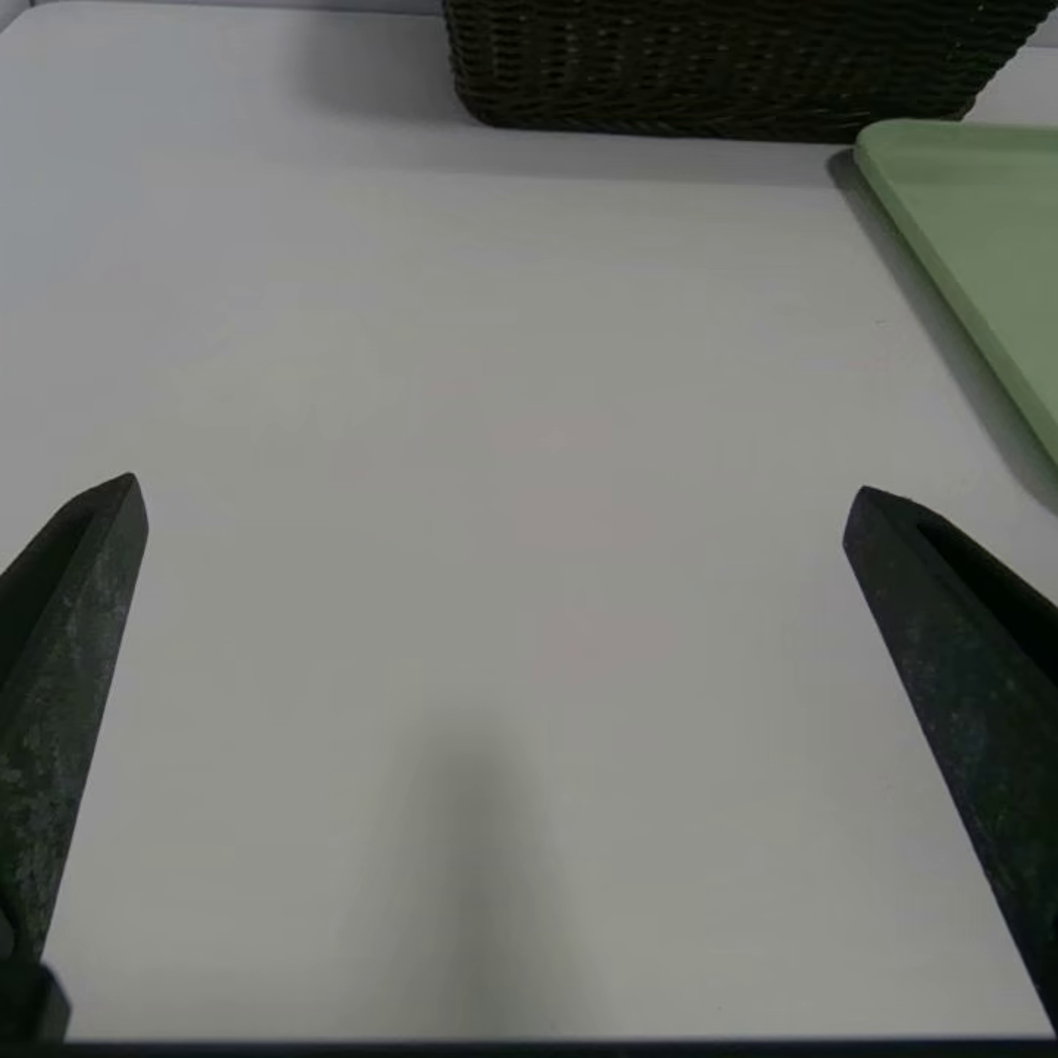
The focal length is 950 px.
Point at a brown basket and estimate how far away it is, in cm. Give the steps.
Position in the image: (654, 68)
Edge pixels: (454, 70), (997, 70)
Size in the image = 997 - 454 = 543 px
True size ~ 23.6 cm
Depth = focal length * true size / size in the image = 950 * 23.6 / 543 = 41.3 cm
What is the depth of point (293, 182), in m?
0.40
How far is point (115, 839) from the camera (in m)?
0.19
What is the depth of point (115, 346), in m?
0.31
